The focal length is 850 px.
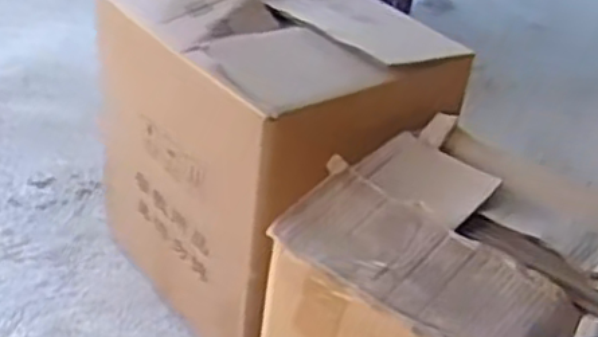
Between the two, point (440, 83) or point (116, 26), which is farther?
point (116, 26)

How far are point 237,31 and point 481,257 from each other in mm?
419

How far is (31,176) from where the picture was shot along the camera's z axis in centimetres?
144.4

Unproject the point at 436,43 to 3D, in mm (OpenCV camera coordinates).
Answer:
(173, -158, 1103)

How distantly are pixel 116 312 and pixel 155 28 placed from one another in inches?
16.94

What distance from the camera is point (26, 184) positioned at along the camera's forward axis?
142.9 cm

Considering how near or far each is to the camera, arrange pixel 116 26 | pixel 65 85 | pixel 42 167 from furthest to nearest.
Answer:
pixel 65 85
pixel 42 167
pixel 116 26

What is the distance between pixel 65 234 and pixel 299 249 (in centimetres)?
67.1

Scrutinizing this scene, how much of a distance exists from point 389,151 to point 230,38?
24.3cm

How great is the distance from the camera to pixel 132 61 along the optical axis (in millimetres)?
1093

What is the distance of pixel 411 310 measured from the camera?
744 mm

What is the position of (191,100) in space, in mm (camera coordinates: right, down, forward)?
(-125, -80, 991)

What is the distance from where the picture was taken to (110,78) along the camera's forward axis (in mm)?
1157

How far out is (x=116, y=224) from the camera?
1294mm

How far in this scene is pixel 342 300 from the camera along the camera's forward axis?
2.443 feet

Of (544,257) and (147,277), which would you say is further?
(147,277)

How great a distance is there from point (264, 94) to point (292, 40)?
0.468ft

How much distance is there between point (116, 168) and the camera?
126.5cm

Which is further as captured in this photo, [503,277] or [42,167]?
[42,167]

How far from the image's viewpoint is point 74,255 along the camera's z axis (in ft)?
4.246

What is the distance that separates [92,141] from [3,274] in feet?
1.192

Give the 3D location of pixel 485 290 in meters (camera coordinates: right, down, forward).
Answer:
(0.165, 0.109, 0.772)

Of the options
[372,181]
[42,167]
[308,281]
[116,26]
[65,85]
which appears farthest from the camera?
[65,85]
